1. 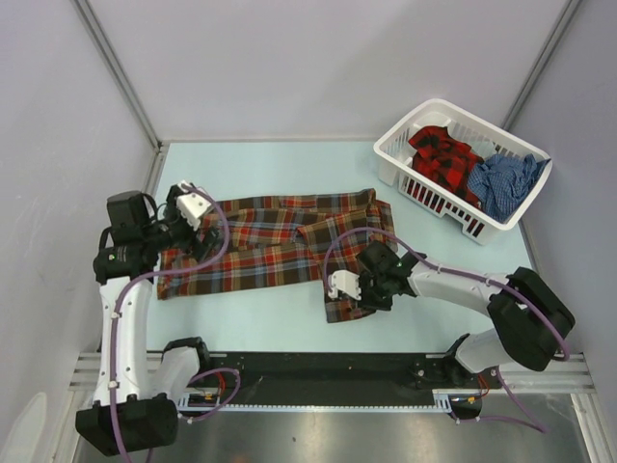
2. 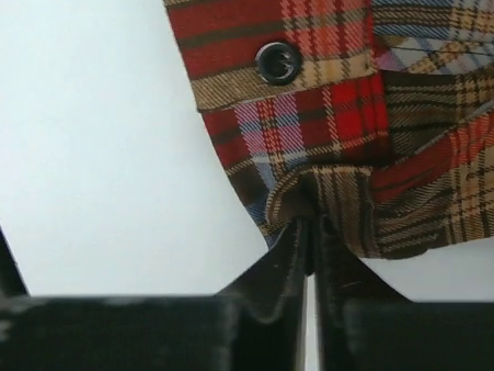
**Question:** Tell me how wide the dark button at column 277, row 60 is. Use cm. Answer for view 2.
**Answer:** 1.2 cm

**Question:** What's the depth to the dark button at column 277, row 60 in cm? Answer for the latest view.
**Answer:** 11.5 cm

